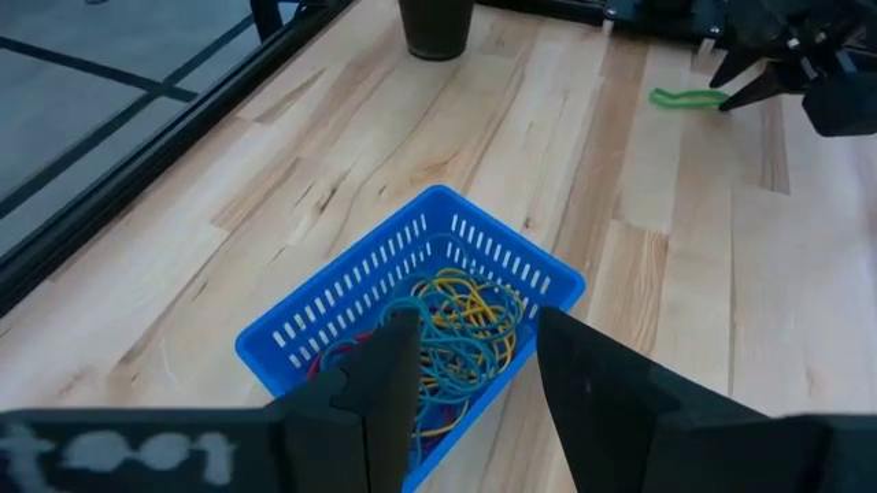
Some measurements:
Operator: The gripper must shift which way to line up with the blue basket at [330, 310], left or right?
(A) right
(B) left
Robot: B
Operator: Along the approach axis only, how far from the fingertips to the blue basket at [330, 310]?
(A) 7.0cm
(B) 13.6cm
Robot: B
